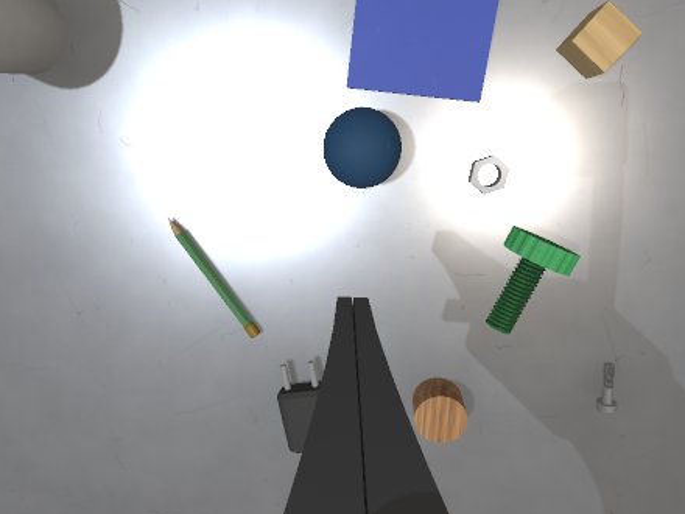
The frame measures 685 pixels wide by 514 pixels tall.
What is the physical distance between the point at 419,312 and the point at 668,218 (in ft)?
0.499

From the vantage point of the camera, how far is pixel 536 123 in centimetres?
25.3

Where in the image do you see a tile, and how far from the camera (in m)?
(424,27), 0.244 m

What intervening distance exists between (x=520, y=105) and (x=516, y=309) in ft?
0.374

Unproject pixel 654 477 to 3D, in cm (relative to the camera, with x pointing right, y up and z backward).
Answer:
(20.7, -14.6, -29.7)

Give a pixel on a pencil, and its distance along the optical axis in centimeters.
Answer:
[214, 279], 28.8 centimeters

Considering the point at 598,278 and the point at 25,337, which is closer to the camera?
the point at 598,278

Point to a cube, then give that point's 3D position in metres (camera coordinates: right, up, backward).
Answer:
(598, 41), at (0.125, 0.105, -0.219)

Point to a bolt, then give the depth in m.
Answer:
(528,274), 0.247 m

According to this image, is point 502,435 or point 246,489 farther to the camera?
point 246,489

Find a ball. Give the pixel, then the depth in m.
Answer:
[361,147], 0.224 m

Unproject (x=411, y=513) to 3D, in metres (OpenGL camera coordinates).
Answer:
(0.014, -0.053, -0.093)

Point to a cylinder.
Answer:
(439, 410)

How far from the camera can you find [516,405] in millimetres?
295

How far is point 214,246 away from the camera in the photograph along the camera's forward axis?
29.0 centimetres

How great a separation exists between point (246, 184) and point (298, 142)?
41mm

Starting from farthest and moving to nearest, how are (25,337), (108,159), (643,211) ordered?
(25,337) → (108,159) → (643,211)

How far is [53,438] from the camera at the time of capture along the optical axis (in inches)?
13.42

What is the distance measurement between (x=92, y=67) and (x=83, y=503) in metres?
0.324

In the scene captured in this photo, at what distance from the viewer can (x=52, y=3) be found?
257 millimetres

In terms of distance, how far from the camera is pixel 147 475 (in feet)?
1.117

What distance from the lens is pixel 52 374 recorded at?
0.327 metres

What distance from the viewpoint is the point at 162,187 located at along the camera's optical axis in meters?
0.284
